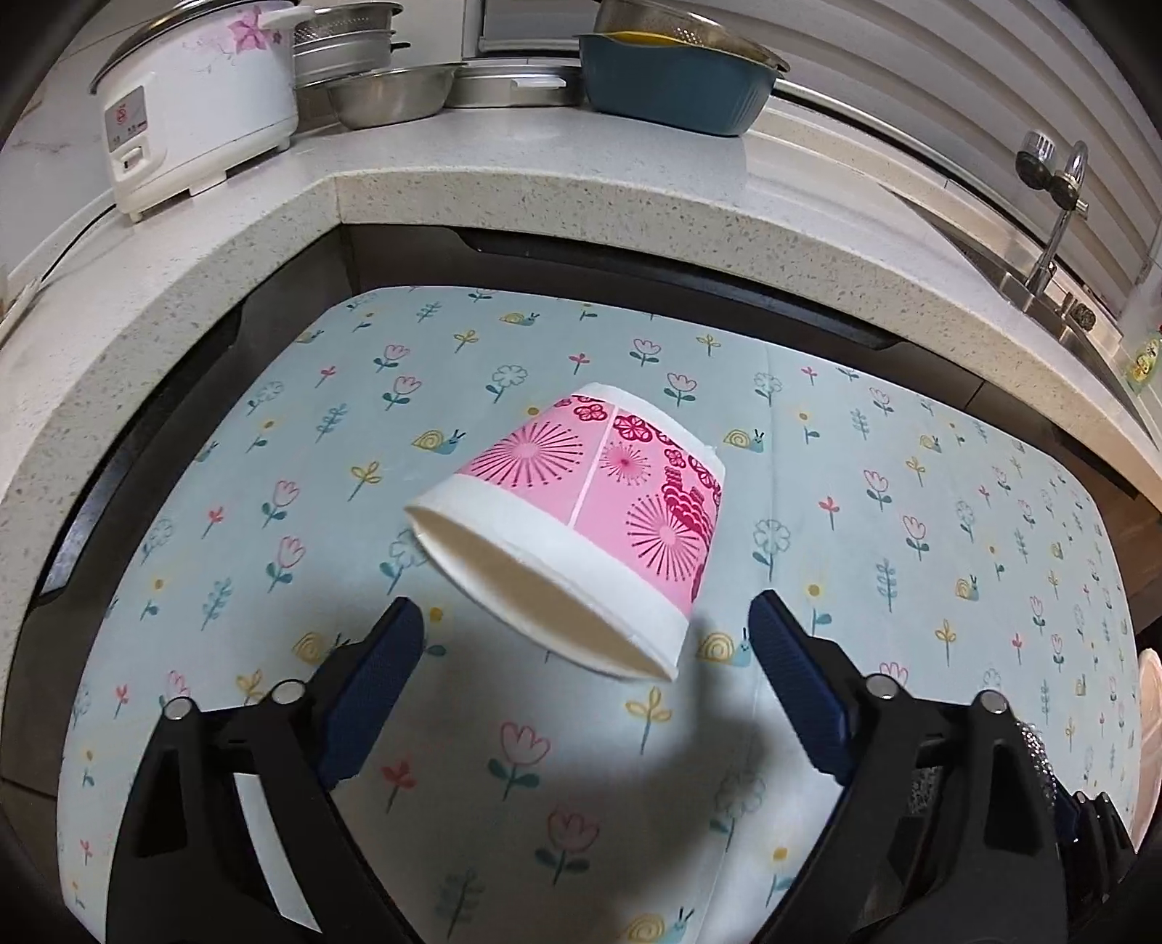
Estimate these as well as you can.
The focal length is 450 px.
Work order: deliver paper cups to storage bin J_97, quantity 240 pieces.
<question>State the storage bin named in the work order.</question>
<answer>The storage bin is J_97.</answer>
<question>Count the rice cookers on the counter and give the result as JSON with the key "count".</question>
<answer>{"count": 1}</answer>
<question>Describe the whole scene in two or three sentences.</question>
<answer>A table with a light blue cloth printed with flowers and snails stands in a kitchen, and a pink and white paper cup is tipped over on it. Behind it, a speckled counter runs around the corner, holding a white cooker, metal bowls and a blue basin, with a sink and faucet to the right. Two dark gripper fingers reach in from the bottom of the view.</answer>
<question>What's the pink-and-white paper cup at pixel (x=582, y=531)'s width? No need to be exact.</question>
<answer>8 centimeters</answer>
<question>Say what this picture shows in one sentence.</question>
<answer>A pink and white paper cup lies on its side on a patterned tablecloth in a kitchen, with the gripper's two fingers in front of it.</answer>
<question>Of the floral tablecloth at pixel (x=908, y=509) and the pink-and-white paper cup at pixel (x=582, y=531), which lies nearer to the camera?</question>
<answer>The pink-and-white paper cup</answer>
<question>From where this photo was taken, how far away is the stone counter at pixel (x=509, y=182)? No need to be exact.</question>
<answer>22 centimeters</answer>
